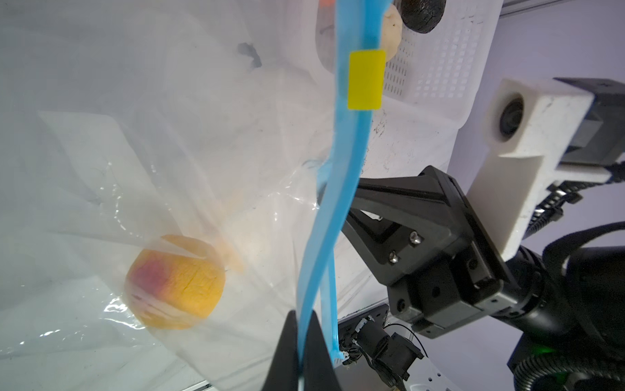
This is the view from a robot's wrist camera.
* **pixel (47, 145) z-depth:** 183 mm
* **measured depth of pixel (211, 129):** 257 mm
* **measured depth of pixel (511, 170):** 131 mm
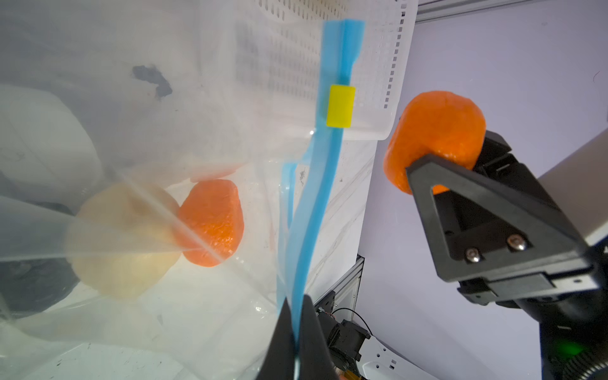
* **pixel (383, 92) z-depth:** 380 mm
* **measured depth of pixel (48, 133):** 152 mm
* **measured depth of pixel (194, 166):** 236 mm
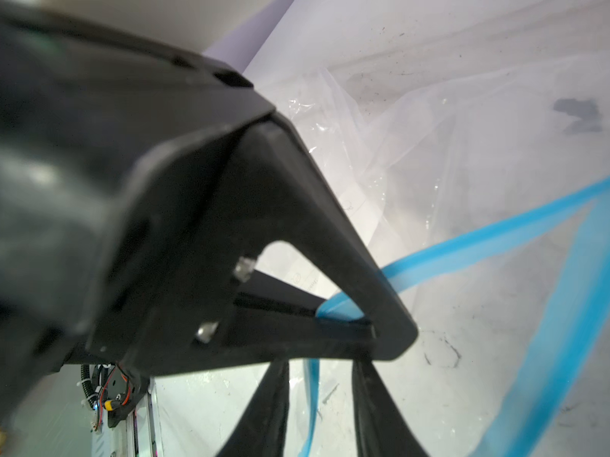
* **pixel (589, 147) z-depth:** 147 mm
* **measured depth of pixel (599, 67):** 157 mm
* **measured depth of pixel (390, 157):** 231 mm
